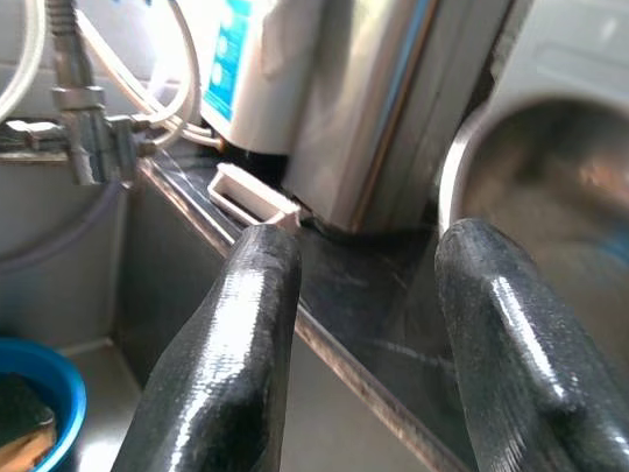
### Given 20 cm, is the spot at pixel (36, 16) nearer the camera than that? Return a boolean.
False

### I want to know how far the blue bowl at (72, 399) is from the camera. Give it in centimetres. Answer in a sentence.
The blue bowl at (72, 399) lies at roughly 38.9 cm from the camera.

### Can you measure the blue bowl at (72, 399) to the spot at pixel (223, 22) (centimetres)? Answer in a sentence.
In the real scene, the blue bowl at (72, 399) and the spot at pixel (223, 22) are separated by 34.2 cm, point to point.

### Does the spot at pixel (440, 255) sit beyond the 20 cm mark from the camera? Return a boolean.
False

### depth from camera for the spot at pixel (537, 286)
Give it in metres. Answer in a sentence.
The range from the camera to the spot at pixel (537, 286) is 0.068 m.

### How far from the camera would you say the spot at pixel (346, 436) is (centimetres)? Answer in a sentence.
The estimated depth of the spot at pixel (346, 436) from the camera is 25.2 cm.

